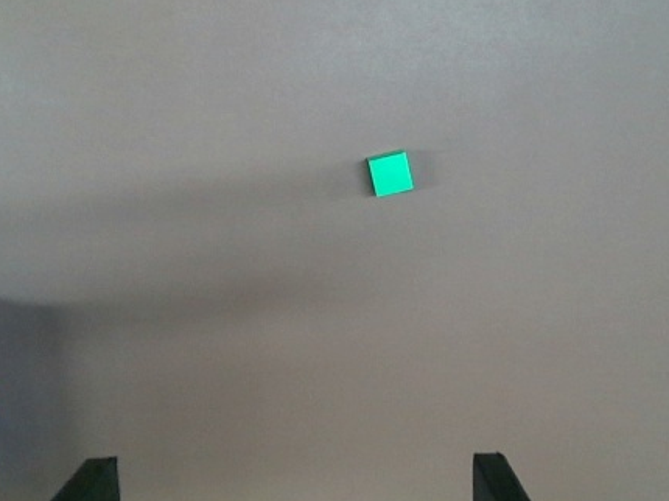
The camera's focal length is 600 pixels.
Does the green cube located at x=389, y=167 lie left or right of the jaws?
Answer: right
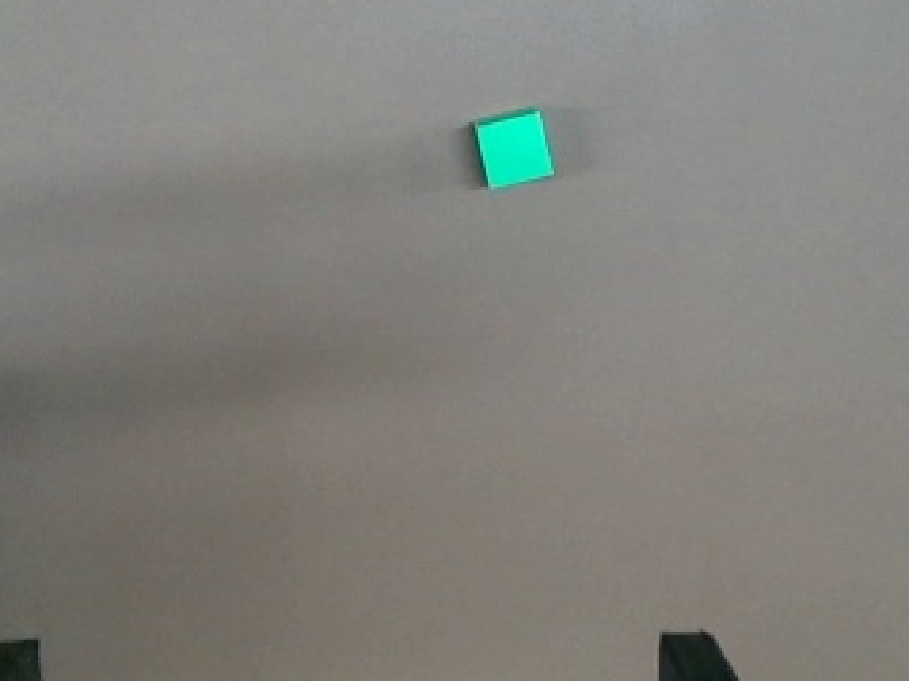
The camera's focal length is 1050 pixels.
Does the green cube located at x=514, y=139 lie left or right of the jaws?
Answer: right
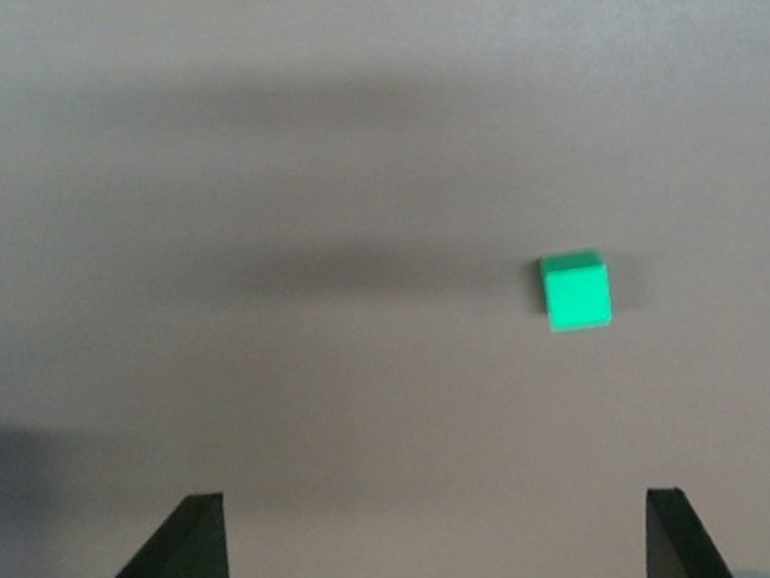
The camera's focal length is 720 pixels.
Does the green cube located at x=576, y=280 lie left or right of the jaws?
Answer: right
